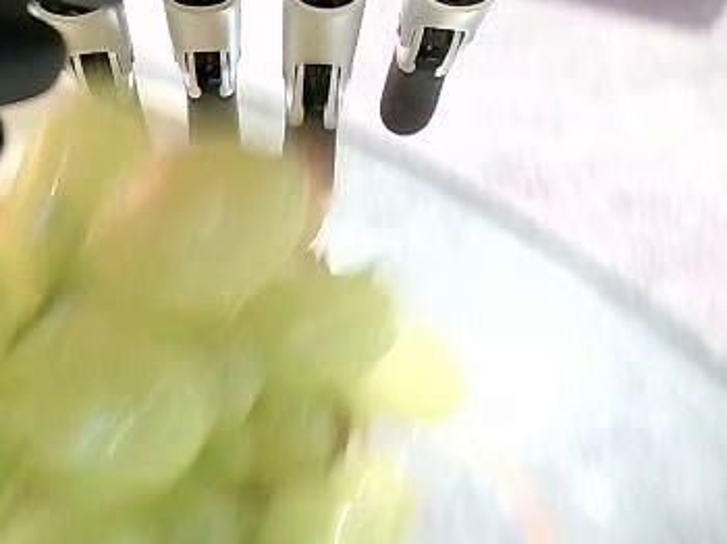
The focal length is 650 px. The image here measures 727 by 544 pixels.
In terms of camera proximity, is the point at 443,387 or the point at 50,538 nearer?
the point at 50,538

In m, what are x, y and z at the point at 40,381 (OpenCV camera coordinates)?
(-0.048, 0.016, 0.092)

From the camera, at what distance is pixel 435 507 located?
6.83 inches

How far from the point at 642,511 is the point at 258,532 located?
12.2 cm

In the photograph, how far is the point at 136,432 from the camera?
3.51 inches

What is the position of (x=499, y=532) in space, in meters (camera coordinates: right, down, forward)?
(0.034, 0.066, 0.172)

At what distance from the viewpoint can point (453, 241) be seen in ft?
0.731

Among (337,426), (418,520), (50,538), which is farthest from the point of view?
(418,520)

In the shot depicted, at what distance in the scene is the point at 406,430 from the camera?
184 millimetres

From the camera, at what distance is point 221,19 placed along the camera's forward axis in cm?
13.2

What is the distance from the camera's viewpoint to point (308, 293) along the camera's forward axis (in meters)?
0.115

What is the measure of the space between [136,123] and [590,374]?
0.142 metres

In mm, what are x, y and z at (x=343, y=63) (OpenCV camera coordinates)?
(-4, -44, 143)

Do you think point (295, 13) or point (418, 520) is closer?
point (295, 13)

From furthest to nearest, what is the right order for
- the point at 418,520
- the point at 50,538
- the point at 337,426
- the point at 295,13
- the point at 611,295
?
the point at 611,295, the point at 418,520, the point at 295,13, the point at 337,426, the point at 50,538

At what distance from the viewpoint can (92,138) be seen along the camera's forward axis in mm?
120

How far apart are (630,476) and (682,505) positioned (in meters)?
0.013

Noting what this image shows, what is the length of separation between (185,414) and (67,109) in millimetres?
70

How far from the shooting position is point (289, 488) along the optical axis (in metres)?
0.096

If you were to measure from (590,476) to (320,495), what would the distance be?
10.7 cm

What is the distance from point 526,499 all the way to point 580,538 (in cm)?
1.5

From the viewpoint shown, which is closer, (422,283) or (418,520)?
(418,520)

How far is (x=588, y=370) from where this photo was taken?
0.651ft
